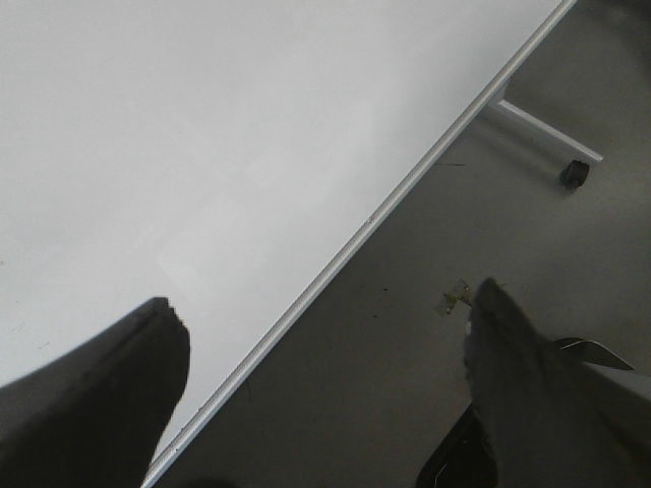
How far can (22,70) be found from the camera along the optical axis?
0.968 feet

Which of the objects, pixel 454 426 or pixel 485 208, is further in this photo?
pixel 485 208

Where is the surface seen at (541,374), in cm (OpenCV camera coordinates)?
(3.6, 2.5, 8.3)

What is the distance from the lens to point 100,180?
342mm

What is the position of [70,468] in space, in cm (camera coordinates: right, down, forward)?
(-3.7, 3.6, 7.2)

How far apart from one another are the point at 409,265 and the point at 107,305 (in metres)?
0.898

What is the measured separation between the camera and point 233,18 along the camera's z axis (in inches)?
14.21

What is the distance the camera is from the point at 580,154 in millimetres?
1210

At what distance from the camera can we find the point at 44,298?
0.344 meters

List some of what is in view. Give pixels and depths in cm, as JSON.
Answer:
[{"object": "castor", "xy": [577, 173], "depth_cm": 120.3}, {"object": "small scrap", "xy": [455, 297], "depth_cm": 115.8}]

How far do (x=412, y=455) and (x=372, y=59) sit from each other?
0.872 metres

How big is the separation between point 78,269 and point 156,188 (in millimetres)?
77

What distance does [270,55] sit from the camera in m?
0.388

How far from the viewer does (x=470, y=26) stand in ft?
1.689

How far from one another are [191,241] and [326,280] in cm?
15.4

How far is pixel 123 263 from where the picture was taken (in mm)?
371

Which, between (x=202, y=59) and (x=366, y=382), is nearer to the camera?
(x=202, y=59)

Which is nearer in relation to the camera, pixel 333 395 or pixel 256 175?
pixel 256 175
